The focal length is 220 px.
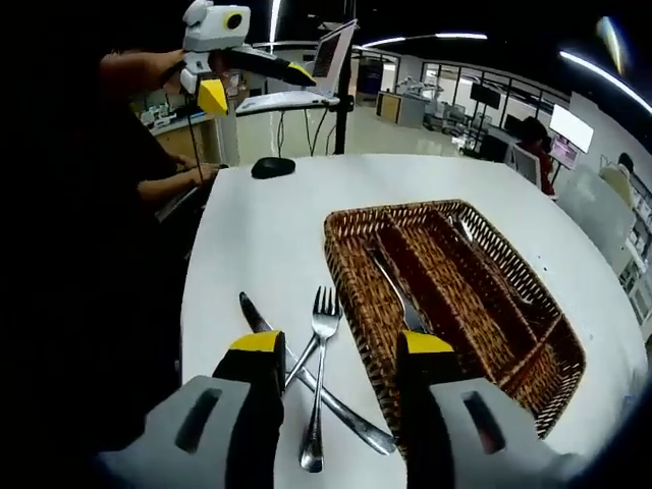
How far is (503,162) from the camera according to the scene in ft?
10.810

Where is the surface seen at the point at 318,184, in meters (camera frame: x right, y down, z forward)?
(-0.040, -0.107, 0.427)

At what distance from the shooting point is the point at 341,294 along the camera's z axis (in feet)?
0.744

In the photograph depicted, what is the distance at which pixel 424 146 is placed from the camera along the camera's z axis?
3647 millimetres

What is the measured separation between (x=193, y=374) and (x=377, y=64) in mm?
7468

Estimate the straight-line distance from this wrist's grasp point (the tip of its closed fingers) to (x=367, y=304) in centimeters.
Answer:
10.3

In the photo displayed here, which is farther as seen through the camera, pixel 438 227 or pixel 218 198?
pixel 218 198

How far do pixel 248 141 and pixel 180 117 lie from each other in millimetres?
1969

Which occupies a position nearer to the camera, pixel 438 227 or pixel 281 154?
pixel 438 227

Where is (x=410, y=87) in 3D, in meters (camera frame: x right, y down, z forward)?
(1.910, -4.015, 4.485)

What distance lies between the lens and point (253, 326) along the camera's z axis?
0.199 metres

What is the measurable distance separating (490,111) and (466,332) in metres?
6.220

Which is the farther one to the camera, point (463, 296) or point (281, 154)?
point (281, 154)

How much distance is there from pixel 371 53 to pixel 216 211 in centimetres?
732.1

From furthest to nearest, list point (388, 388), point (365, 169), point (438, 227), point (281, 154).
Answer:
point (281, 154) > point (365, 169) > point (438, 227) > point (388, 388)

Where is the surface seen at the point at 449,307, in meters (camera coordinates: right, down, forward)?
(0.107, 0.067, 0.179)

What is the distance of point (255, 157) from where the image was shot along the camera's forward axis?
2645 mm

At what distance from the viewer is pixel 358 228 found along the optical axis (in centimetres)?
29.9

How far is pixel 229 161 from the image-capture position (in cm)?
186.5

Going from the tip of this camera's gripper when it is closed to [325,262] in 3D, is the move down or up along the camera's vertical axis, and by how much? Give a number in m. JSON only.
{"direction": "up", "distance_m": 0.023}

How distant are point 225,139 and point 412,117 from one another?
14.906ft

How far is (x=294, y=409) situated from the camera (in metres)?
0.144

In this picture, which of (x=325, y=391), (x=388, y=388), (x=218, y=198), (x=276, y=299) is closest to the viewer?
(x=388, y=388)

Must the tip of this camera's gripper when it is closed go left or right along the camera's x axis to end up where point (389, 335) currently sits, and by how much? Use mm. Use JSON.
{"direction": "right", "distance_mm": 41}

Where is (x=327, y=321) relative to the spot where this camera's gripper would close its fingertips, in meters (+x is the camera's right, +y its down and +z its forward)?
(-0.022, 0.030, 0.081)

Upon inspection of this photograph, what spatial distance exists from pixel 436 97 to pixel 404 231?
245.17 inches

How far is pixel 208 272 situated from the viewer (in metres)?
0.247
